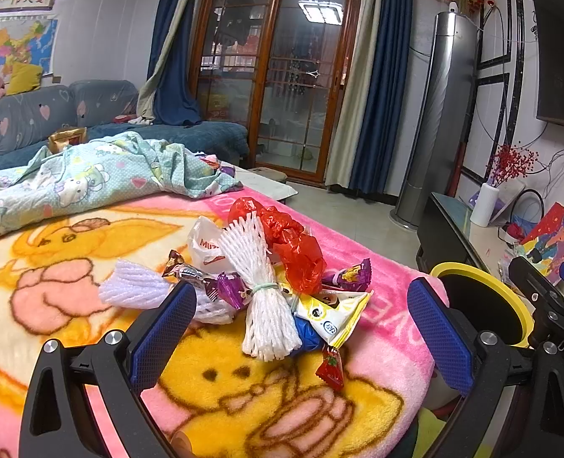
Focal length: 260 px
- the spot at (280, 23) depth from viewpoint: 1.999m.
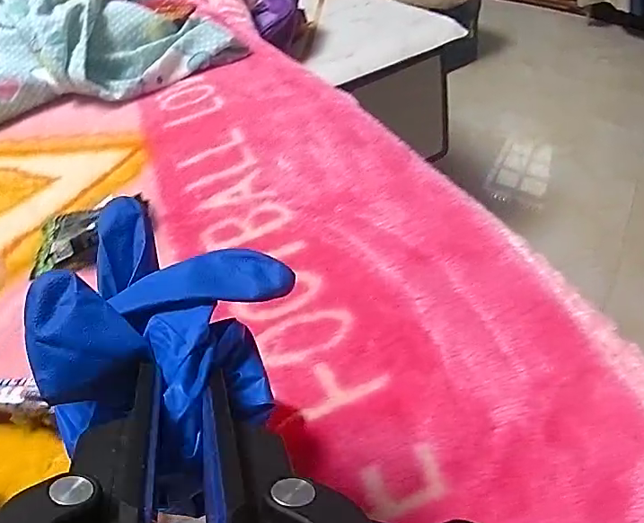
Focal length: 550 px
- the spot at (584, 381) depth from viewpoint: 0.216m.
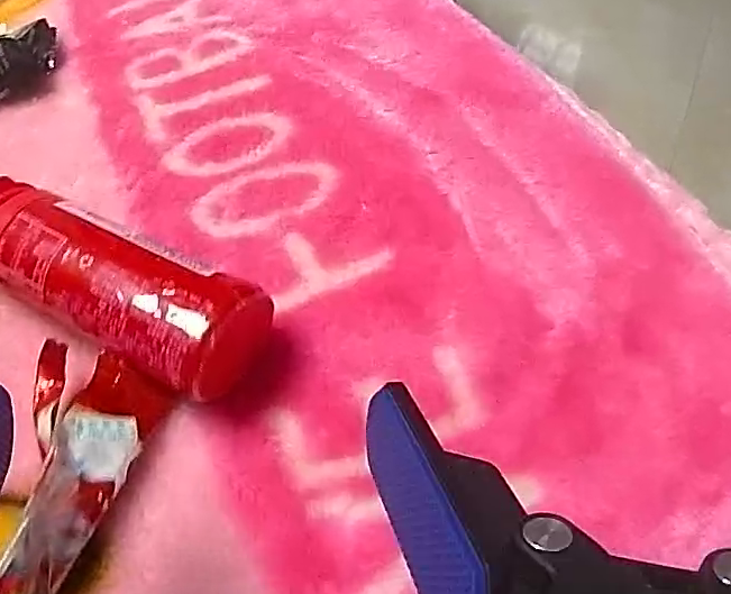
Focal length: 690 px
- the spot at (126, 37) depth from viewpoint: 0.274m.
